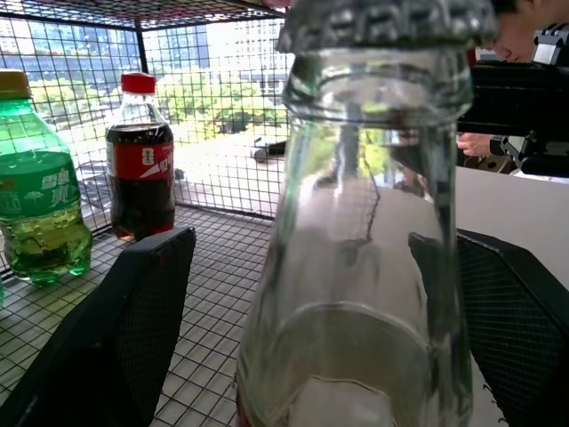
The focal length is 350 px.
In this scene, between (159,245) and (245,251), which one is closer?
(159,245)

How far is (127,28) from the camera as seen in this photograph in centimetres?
36.7

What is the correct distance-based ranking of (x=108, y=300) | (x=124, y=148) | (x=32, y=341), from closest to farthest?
(x=108, y=300)
(x=32, y=341)
(x=124, y=148)

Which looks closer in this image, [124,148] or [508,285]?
[508,285]

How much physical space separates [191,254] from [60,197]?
0.22 metres

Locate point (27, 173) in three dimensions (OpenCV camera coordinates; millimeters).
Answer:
(-177, -28, 241)

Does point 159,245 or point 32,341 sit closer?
point 159,245

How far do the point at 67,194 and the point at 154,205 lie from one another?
3.15 inches

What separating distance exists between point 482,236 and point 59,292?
0.991ft

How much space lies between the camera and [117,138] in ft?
1.01

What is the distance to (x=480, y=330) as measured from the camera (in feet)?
0.25

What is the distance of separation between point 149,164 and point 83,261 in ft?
0.33

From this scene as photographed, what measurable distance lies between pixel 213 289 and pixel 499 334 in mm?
223

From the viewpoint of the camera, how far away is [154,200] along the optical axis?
332mm

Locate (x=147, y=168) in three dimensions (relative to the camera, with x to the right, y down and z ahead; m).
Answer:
(-0.123, -0.040, 0.317)

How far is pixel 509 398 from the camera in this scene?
0.07 meters

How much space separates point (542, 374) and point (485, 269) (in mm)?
22

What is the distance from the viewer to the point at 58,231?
0.27m

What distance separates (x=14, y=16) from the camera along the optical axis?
0.29 meters

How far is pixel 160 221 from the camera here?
0.34m

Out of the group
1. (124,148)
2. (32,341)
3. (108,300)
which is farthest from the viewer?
(124,148)

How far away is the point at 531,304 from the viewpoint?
2.46 inches

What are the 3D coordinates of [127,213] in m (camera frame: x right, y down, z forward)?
(-0.148, 0.001, 0.333)
